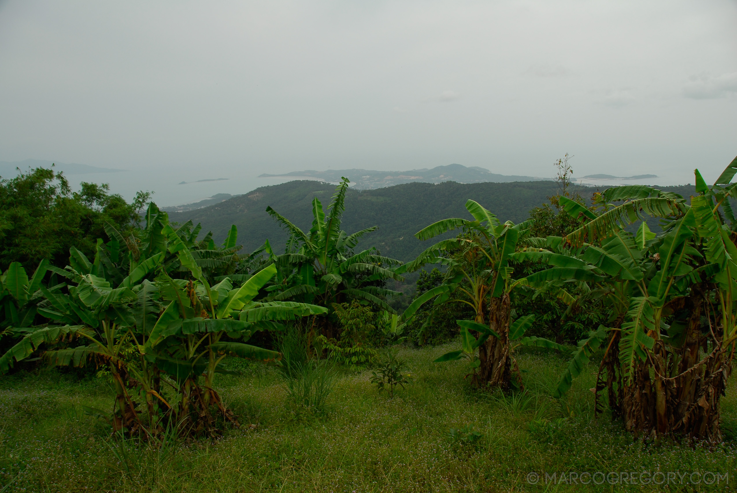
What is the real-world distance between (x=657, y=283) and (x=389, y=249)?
36.9m

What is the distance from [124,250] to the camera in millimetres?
12039

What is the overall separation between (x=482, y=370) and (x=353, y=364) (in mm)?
3707

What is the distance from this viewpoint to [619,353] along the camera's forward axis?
15.7ft

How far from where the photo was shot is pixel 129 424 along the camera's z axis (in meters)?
5.33

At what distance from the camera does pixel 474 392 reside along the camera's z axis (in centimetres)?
739

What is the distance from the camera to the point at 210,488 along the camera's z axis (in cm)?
428

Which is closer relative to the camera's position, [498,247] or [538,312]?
[498,247]

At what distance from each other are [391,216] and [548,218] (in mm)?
43008

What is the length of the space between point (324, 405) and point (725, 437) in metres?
5.68

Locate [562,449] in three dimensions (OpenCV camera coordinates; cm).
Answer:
(254, 266, 495)

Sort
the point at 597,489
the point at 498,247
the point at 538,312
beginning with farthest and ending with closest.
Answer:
1. the point at 538,312
2. the point at 498,247
3. the point at 597,489

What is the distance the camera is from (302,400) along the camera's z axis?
6.41 metres

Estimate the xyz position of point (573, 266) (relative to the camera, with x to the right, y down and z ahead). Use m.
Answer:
(2.98, 0.29, 5.52)

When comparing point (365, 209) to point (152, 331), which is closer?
point (152, 331)

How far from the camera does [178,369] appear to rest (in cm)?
539

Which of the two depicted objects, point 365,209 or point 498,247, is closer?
point 498,247

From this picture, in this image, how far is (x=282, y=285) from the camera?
452 inches

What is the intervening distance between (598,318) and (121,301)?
11.2 meters

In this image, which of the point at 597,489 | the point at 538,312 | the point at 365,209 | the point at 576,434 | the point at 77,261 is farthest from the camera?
the point at 365,209

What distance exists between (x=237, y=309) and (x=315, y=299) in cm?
618

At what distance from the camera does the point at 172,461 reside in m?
4.64

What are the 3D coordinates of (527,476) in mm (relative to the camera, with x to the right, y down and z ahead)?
(1858, 2693, 4422)
